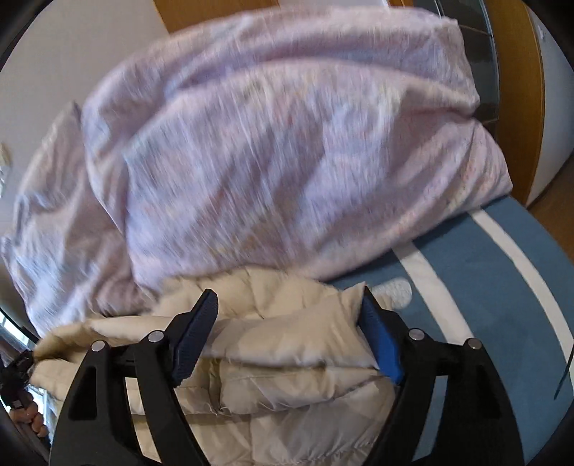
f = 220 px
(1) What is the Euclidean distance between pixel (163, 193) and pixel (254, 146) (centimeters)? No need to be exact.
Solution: 10 cm
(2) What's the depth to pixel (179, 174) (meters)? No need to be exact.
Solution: 0.18 m
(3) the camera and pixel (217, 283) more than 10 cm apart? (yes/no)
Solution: yes
